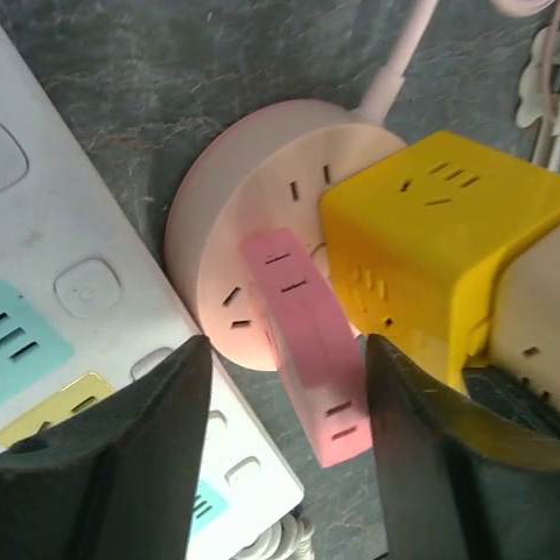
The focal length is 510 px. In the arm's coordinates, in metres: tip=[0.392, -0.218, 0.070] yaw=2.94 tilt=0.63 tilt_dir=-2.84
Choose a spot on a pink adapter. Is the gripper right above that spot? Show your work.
Pink adapter: pixel (303, 323)
Going straight down, the gripper lands at: (286, 344)
Offset right in the picture ≈ 0.000 m
Offset up in the picture ≈ 0.013 m
Picture right, in the arm's axes = (cos(yaw), sin(yaw)) = (cos(2.94), sin(2.94)) = (-0.980, 0.200)
Picture up, in the arm's axes = (-sin(yaw), cos(yaw)) = (-0.200, -0.980)
Move = offset right × picture right + offset up × picture up = 0.000 × (-0.980, 0.200) + 0.013 × (-0.200, -0.980) = (-0.003, -0.013) m
New position = tip + move = (0.392, -0.218) + (-0.003, -0.013) = (0.389, -0.231) m
Length of the move = √((-0.003)² + (-0.013)²) = 0.013 m
Lined up (within 0.02 m)? 0.013 < 0.02, so yes
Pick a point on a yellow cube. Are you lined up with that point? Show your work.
Yellow cube: pixel (440, 212)
Going straight down, the gripper lands at: (286, 344)
Offset right in the picture ≈ 0.046 m
Offset up in the picture ≈ 0.034 m
Picture right, in the arm's axes = (cos(yaw), sin(yaw)) = (cos(2.94), sin(2.94)) = (-0.980, 0.200)
Picture up, in the arm's axes = (-sin(yaw), cos(yaw)) = (-0.200, -0.980)
Move = offset right × picture right + offset up × picture up = 0.046 × (-0.980, 0.200) + 0.034 × (-0.200, -0.980) = (-0.052, -0.024) m
New position = tip + move = (0.392, -0.218) + (-0.052, -0.024) = (0.340, -0.242) m
Length of the move = √((-0.052)² + (-0.024)²) = 0.057 m
Lined up (within 0.02 m)? 0.057 ≥ 0.02, so no
